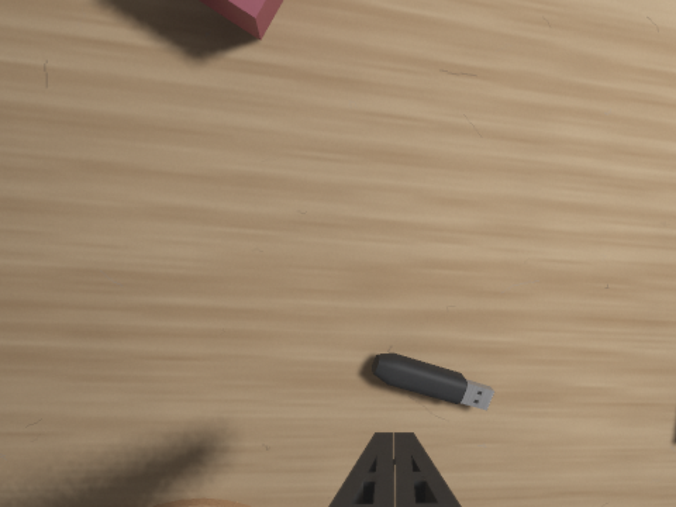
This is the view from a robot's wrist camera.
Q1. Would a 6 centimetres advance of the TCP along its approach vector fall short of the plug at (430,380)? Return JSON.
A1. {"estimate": true}

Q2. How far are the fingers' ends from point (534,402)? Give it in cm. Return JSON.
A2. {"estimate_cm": 11.4}

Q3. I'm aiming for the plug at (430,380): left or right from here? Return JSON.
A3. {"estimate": "right"}

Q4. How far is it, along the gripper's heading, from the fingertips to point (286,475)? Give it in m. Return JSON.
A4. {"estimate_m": 0.079}

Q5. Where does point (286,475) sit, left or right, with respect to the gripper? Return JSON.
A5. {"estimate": "left"}

